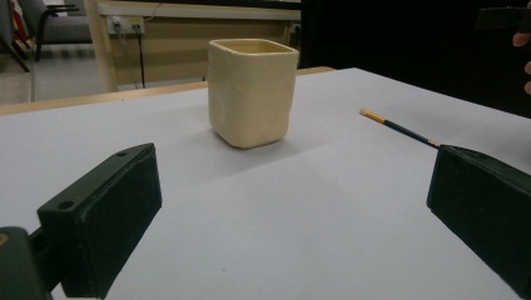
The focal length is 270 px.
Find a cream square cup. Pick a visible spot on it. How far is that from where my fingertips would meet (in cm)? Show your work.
Where the fingertips would meet: at (289, 154), depth ≈ 11.2 cm
Cream square cup: at (253, 64), depth ≈ 26.8 cm
Forward = object depth - fingertip depth = 26.8 - 11.2 = 15.6 cm
Right of the fingertips ≈ -2.2 cm
Down from the fingertips ≈ -8.7 cm
Total distance = sqrt(forward^2 + right^2 + down^2) = sqrt(15.6^2 + (-2.2)^2 + (-8.7)^2) = 18.0 cm
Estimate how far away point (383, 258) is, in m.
0.206
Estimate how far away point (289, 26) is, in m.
1.911
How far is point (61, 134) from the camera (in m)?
0.325
